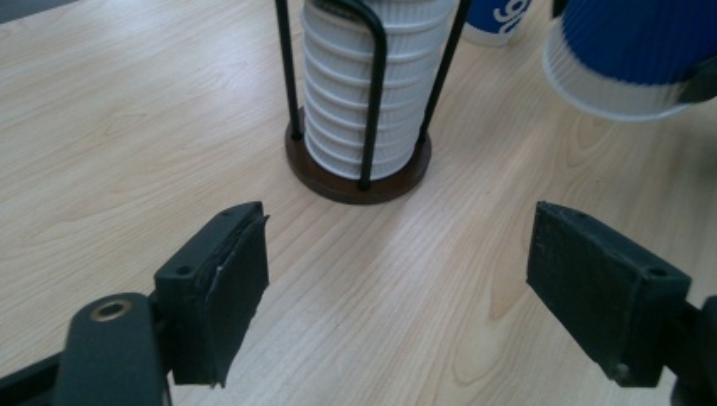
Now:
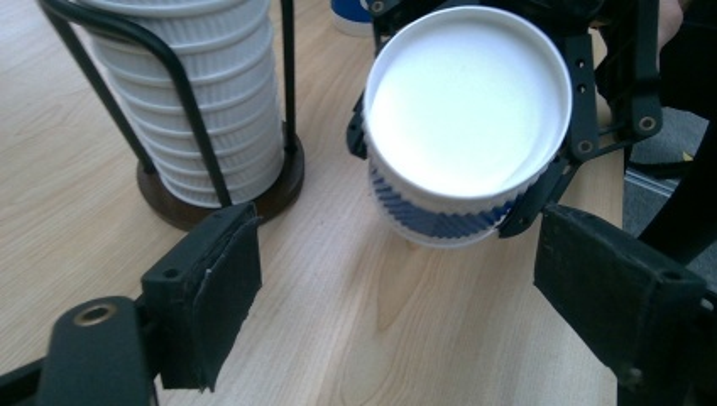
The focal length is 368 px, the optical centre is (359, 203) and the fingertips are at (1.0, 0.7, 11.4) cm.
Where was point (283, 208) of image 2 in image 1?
[407, 191]
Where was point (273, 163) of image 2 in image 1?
[409, 146]
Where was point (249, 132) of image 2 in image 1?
[404, 114]
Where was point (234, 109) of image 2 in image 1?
[404, 89]
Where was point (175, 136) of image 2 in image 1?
[347, 106]
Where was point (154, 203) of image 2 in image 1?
[299, 166]
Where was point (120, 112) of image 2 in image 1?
[293, 78]
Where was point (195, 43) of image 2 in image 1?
[399, 24]
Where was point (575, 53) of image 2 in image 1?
out of view
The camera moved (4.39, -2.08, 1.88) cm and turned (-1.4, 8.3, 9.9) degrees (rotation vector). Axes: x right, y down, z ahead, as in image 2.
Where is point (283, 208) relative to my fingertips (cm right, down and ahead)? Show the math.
Same point in image 1: (407, 191)
Lens distortion: small
Corrected for the turn = (407, 191) rotated by (1.4, -8.3, -9.9) degrees = (350, 179)
Disparity in x = 350 - 283 = 67 px
Pixels from centre = 350 - 359 = -9 px
Depth = (focal length * move right - pixels from centre * move ahead) / disparity = (368 * 4.39 - (-9) * 1.88) / 67 = (1615.52 - (-16.92)) / 67 = 1632.44 / 67 = 24.4 cm
Right of the camera = (x - centre x) * depth / focal length = (283 - 359) * 24.4 / 368 = -5.0 cm
Down from the camera = (y - centre y) * depth / focal length = (208 - 203) * 24.4 / 368 = 0.3 cm
From the fingertips = (right, down, depth) - fingertips = (-5.0, 0.3, 24.4) - (1.0, 0.7, 11.4) = (-6.0, -0.4, 13.0) cm
Is that point where the fingertips would close? no
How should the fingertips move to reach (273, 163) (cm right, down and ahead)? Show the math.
Same point in image 1: (409, 146)
Lens distortion: small
Corrected for the turn = (409, 146) rotated by (1.4, -8.3, -9.9) degrees = (344, 134)
Disparity in x = 344 - 273 = 71 px
Pixels from centre = 344 - 359 = -15 px
Depth = (focal length * move right - pixels from centre * move ahead) / disparity = (368 * 4.39 - (-15) * 1.88) / 71 = (1615.52 - (-28.2)) / 71 = 1643.72 / 71 = 23.2 cm
Right of the camera = (x - centre x) * depth / focal length = (273 - 359) * 23.2 / 368 = -5.4 cm
Down from the camera = (y - centre y) * depth / focal length = (163 - 203) * 23.2 / 368 = -2.5 cm
From the fingertips = (right, down, depth) - fingertips = (-5.4, -2.5, 23.2) - (1.0, 0.7, 11.4) = (-6.4, -3.2, 11.8) cm
Is that point where the fingertips would close? no
